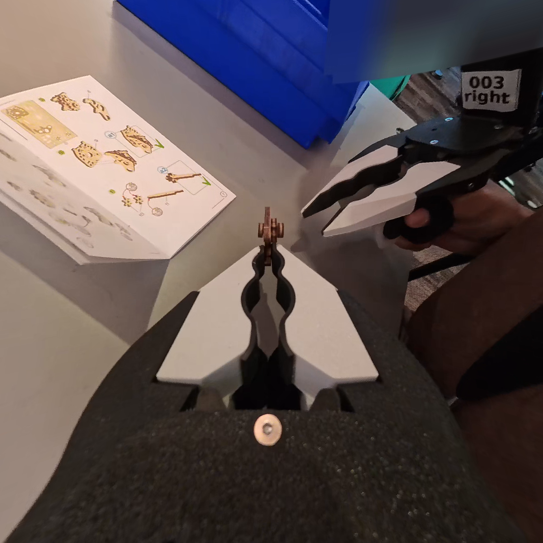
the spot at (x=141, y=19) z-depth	250 millimetres
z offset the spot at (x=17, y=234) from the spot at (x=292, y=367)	74 millimetres
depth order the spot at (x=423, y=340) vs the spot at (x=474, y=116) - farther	The spot at (x=423, y=340)
